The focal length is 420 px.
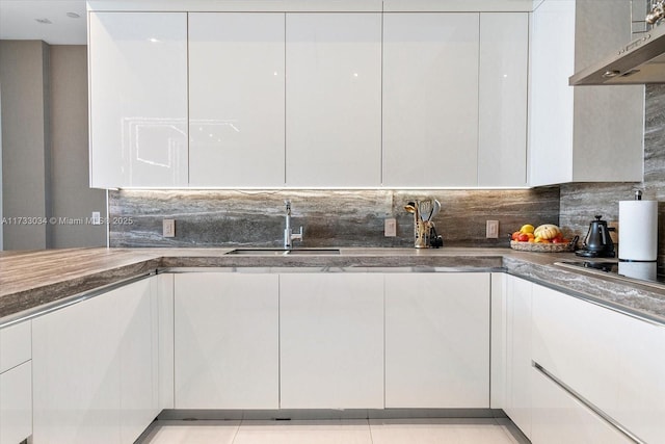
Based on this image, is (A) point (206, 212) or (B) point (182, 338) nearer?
(B) point (182, 338)

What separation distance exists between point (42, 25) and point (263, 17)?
5.45 ft

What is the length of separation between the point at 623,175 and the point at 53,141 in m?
3.75

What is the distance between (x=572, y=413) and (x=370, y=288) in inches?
38.4

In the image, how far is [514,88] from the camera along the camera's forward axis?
7.98ft

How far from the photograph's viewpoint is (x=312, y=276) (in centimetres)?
212

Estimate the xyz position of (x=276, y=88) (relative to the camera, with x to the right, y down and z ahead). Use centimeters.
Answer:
(-32, -77, 243)

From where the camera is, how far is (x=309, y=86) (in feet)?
7.98

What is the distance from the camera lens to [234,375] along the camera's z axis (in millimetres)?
2117

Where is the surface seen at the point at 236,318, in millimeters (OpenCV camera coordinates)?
(-484, 486, 2109)

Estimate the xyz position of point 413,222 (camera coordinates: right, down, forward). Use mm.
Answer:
(526, 0, 2738)

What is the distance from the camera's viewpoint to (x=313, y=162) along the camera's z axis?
2.44m

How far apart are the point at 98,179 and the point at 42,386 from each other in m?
1.53

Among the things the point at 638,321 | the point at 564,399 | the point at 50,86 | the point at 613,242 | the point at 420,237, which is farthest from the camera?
the point at 50,86

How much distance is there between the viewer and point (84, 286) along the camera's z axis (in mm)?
1412

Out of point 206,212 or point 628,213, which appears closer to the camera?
point 628,213

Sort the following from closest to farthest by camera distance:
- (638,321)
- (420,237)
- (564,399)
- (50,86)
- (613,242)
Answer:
1. (638,321)
2. (564,399)
3. (613,242)
4. (420,237)
5. (50,86)

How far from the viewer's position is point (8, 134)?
314cm

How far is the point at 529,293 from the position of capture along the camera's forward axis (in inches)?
72.7

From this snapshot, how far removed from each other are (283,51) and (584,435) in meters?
2.28

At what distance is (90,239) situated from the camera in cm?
322

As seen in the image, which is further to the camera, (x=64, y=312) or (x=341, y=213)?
(x=341, y=213)

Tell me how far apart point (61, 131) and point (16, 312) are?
2619mm
